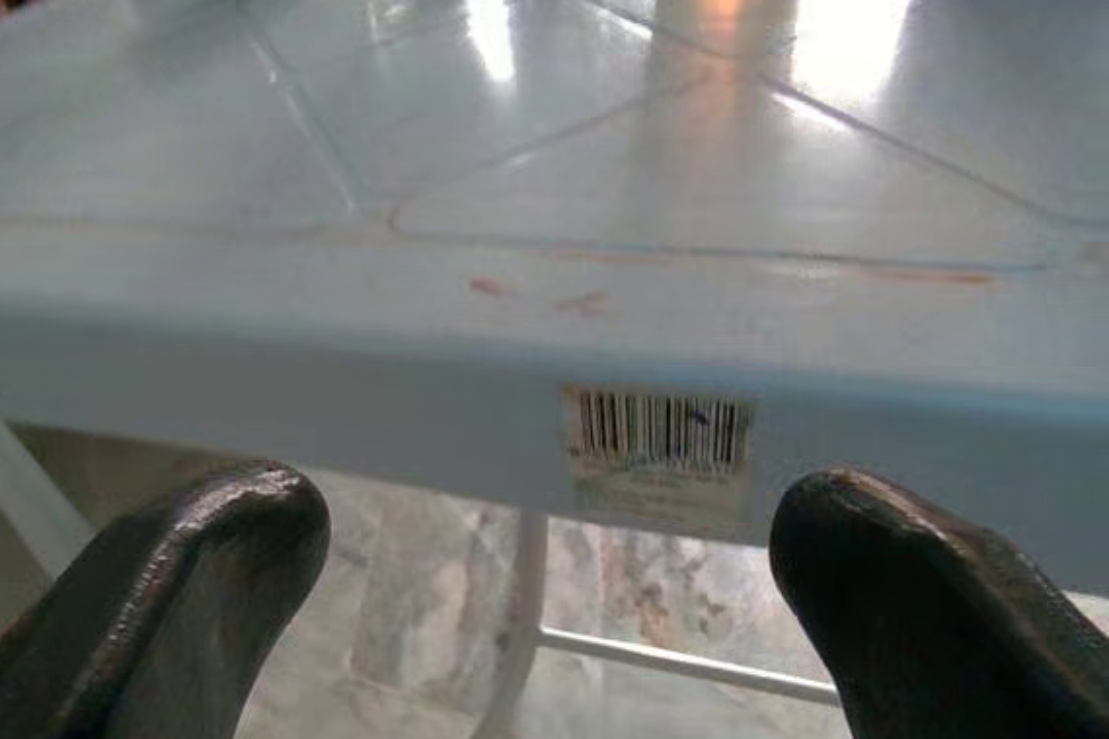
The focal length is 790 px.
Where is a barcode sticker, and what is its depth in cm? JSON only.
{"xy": [651, 455], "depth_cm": 14.0}
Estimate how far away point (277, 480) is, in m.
0.095
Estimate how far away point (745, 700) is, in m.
0.879
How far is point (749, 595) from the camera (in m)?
0.961
